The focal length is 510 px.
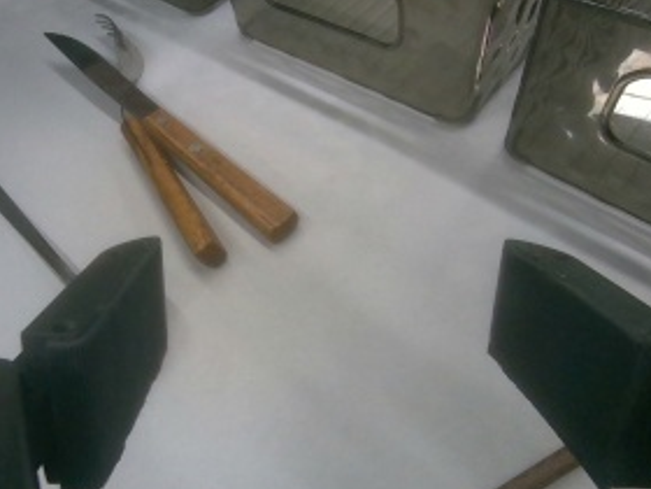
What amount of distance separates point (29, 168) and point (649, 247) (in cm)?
28.3

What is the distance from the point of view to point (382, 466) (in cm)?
16.4

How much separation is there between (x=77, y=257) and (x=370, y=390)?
0.460 ft

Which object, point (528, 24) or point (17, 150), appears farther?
point (17, 150)

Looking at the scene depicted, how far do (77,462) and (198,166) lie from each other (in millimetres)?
172

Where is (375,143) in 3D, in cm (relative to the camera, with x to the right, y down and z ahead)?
(2.3, -4.7, 23.8)

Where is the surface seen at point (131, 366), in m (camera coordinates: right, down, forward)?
(-0.031, 0.020, 0.080)

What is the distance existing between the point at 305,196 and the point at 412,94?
0.07 m

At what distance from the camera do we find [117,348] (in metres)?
0.07

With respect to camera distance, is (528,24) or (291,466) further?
(528,24)

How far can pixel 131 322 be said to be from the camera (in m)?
0.08

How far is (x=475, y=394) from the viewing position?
6.84 inches

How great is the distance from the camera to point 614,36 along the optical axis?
15.9 centimetres

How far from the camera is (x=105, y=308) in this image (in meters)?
0.07

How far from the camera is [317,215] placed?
0.22m

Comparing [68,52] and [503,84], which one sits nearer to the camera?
[503,84]

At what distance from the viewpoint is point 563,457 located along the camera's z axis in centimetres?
16.1

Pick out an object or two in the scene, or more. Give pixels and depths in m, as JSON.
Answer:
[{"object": "knife", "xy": [175, 140], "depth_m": 0.232}]
